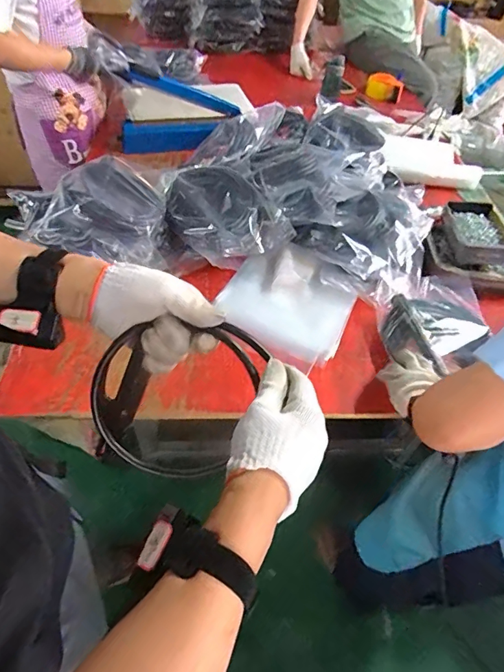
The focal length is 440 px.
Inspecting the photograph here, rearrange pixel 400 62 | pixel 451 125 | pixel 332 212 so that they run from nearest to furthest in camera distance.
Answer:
pixel 332 212
pixel 451 125
pixel 400 62

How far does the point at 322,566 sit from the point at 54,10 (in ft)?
5.992

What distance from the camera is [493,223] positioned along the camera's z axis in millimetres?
1100

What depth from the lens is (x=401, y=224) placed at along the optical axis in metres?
0.979

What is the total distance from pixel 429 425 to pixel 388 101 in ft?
5.269

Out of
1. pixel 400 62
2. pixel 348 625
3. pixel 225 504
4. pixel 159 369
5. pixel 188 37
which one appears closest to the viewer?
pixel 225 504

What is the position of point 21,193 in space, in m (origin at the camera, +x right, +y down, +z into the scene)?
(-0.503, -0.312, 0.957)

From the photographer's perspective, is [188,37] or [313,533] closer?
[313,533]

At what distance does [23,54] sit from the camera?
44.48 inches

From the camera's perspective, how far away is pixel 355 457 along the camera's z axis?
155.7 cm

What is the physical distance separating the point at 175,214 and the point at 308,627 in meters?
1.306

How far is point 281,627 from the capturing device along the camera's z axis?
54.54 inches

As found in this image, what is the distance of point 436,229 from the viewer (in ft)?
3.646

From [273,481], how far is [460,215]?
0.999 metres

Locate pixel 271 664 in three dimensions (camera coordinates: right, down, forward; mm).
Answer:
(60, 991, 1320)

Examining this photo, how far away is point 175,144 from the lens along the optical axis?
1349 millimetres

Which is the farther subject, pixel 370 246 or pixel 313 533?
pixel 313 533

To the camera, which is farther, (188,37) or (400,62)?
(188,37)

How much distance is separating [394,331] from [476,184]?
0.735m

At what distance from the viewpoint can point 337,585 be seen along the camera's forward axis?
145.0 centimetres

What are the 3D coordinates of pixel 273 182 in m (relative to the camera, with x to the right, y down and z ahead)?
(0.052, -0.367, 1.045)

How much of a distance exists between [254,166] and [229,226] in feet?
0.763

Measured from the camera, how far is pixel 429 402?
0.533 m
